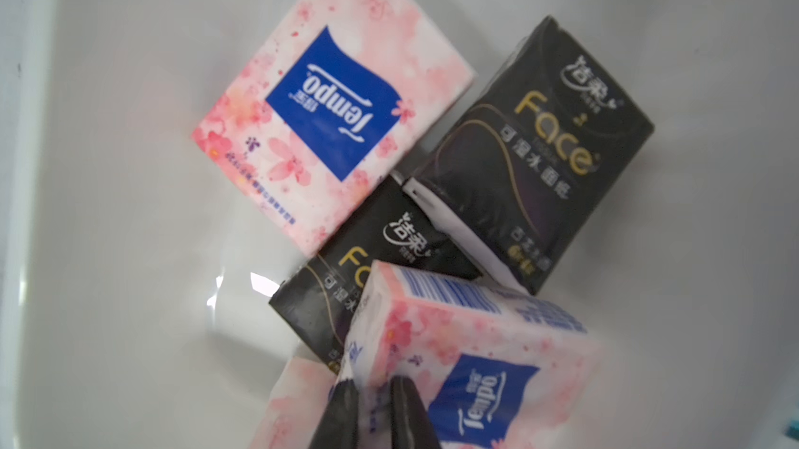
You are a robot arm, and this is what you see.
**Imagine someone sliding the shallow white plastic box at (147, 348) over to the pink tissue packet at (357, 73). Right or left, in the image?**
Right

**The pink-and-white soft tissue packet at (497, 356) doesn't move. Which direction in the frame, up or down, does the pink tissue packet at (357, 73) have to travel to reach it?**
Down

**Is the 6.5 cm opening of the gripper too small for the pink tissue packet at (357, 73)? Yes or no?**
No

**For the pink tissue packet at (357, 73) to end up at the pink-and-white soft tissue packet at (497, 356), does it shift right or left?**
Right

